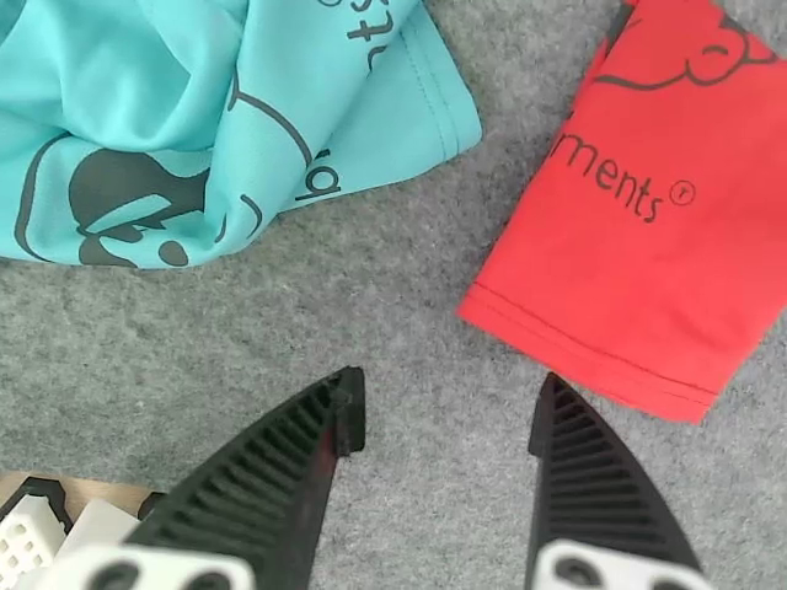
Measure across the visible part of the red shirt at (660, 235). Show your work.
Actual size: about 16.5 cm
Endpoints: (581, 383), (764, 45)
Apparent size = sqrt((764 - 581)^2 + (383 - 45)^2) = 384 px
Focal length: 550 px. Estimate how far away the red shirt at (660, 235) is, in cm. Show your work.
Distance = focal length * actual size / apparent size = 550 * 16.5 / 384 = 23.6 cm
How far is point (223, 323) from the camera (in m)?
0.250
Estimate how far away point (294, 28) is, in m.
0.178
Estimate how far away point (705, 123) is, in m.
0.240
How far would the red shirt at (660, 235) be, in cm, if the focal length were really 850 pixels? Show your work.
Distance = focal length * actual size / apparent size = 850 * 16.5 / 384 = 36.5 cm
